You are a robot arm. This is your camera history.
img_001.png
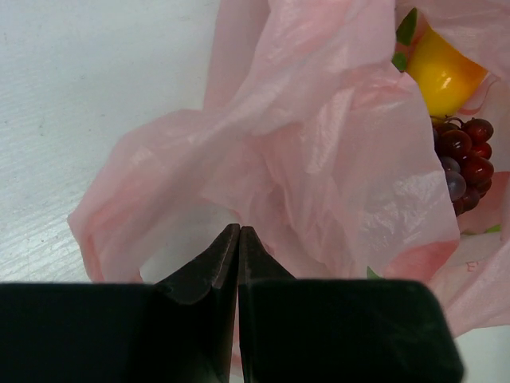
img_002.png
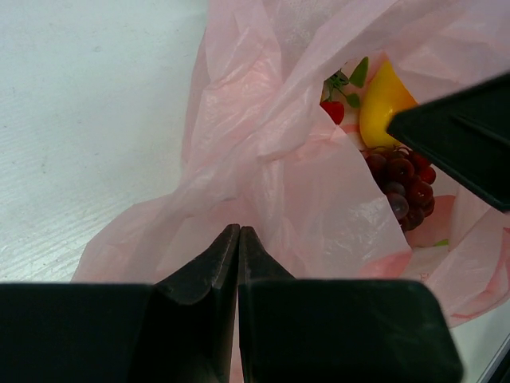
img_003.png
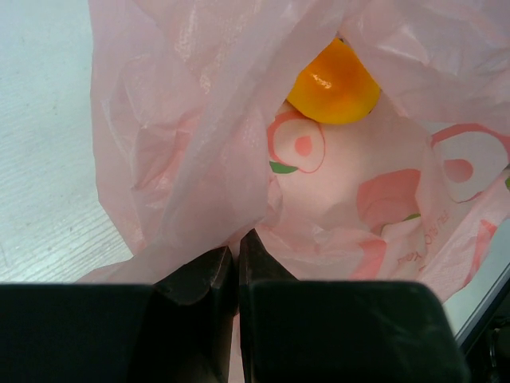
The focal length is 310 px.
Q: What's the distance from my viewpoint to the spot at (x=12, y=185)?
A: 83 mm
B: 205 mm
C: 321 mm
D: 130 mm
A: B
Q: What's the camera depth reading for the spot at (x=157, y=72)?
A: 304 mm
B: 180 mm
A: B
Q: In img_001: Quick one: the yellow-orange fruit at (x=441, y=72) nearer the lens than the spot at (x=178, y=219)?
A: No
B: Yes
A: A
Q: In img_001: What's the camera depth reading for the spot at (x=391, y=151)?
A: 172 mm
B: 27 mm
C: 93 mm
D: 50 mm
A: A
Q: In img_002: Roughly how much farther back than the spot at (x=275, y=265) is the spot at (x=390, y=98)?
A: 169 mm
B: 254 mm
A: A
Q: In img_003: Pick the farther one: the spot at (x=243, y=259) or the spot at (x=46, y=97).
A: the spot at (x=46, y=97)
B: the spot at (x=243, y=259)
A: A
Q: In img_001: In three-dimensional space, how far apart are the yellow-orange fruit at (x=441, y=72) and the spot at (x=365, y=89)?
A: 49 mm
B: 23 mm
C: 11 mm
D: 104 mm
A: D
